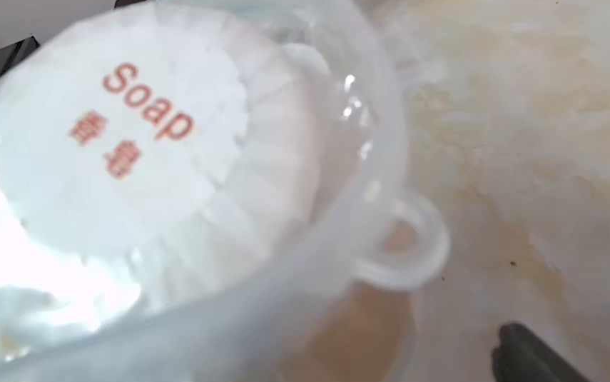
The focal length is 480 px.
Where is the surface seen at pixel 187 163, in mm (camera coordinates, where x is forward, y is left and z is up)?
(53, 13, 3)

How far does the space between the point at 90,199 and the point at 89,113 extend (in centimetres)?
1.1

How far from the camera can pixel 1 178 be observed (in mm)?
54

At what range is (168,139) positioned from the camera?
0.179 feet

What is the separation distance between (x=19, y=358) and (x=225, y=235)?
23 mm

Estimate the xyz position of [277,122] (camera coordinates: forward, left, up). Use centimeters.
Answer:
(5.7, 0.3, 0.8)

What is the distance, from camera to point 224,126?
5.6 centimetres

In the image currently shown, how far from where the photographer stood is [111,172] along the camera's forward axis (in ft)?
0.174

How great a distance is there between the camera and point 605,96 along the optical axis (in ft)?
0.783

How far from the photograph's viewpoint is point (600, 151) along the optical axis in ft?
0.724

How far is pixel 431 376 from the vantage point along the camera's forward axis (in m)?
0.181

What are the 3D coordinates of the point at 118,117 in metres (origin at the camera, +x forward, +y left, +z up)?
(0.056, 0.023, 0.008)

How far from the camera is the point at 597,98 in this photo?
9.42 inches

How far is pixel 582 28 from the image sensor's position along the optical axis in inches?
10.74
